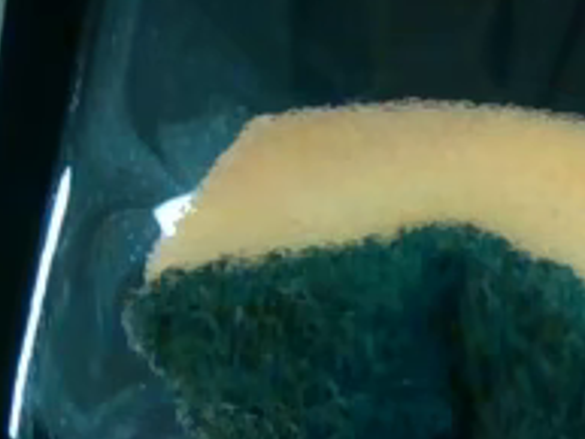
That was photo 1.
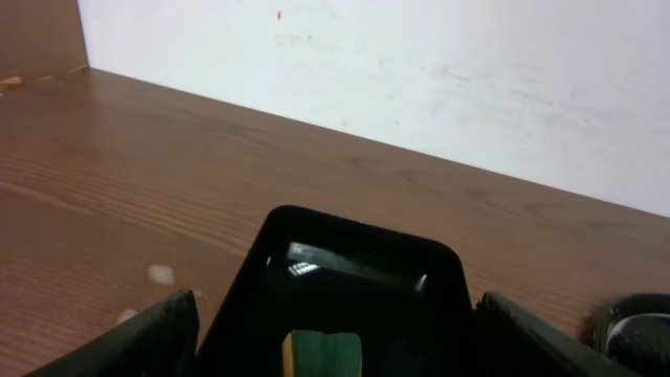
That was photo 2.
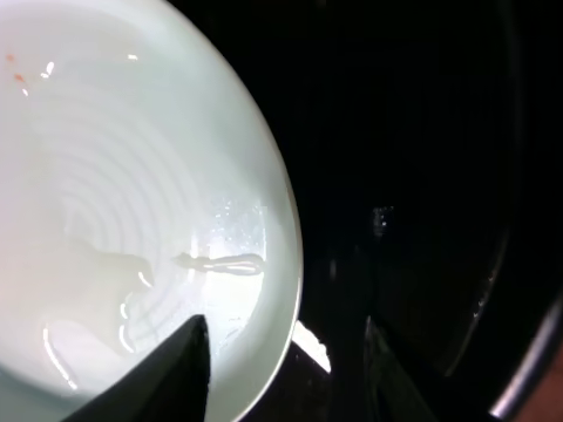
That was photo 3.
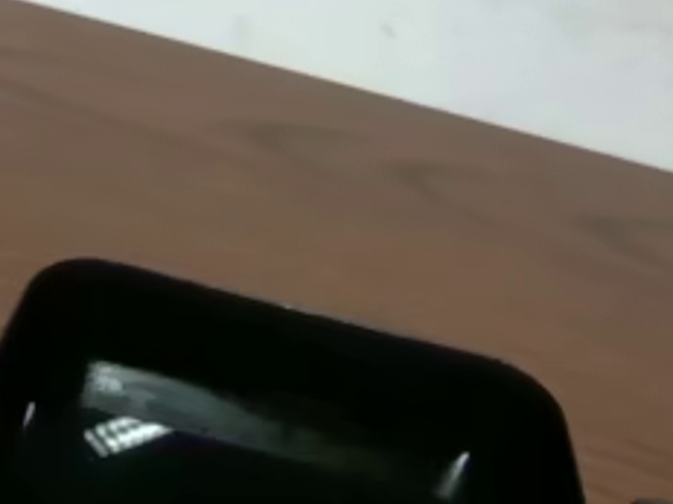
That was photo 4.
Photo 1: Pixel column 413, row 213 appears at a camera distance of 8 cm.
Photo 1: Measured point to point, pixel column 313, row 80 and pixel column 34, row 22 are 6 cm apart.
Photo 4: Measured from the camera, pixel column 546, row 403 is 34 cm away.
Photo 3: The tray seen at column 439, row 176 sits 12 cm from the camera.
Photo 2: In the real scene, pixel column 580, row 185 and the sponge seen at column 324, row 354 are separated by 62 cm, point to point.
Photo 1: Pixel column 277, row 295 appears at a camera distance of 8 cm.
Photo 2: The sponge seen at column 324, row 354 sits 23 cm from the camera.
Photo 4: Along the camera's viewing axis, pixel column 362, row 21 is 60 cm out.
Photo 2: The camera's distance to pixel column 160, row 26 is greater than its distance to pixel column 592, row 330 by 22 cm.
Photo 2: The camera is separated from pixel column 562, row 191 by 63 cm.
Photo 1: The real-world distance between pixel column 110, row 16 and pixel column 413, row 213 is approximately 17 cm.
